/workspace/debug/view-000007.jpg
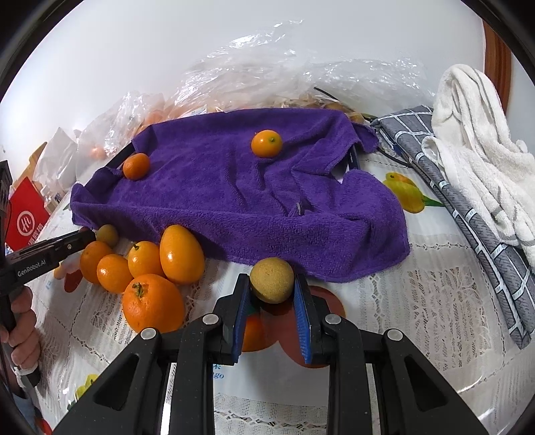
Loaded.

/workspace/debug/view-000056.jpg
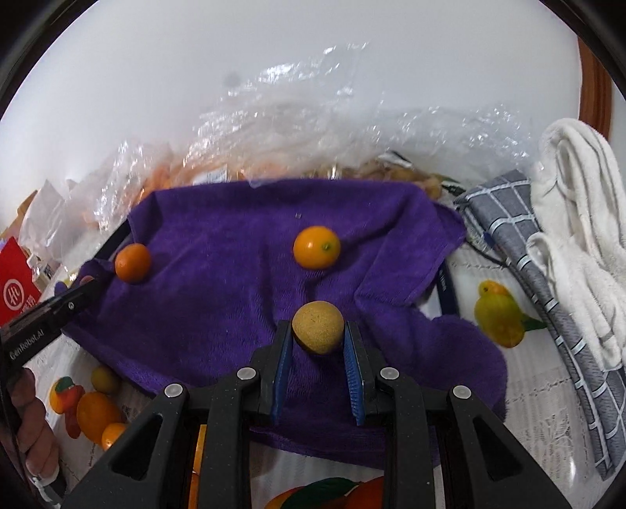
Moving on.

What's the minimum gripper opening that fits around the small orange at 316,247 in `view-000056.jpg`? 3.4 centimetres
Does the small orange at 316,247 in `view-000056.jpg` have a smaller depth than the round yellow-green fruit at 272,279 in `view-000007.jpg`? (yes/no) no
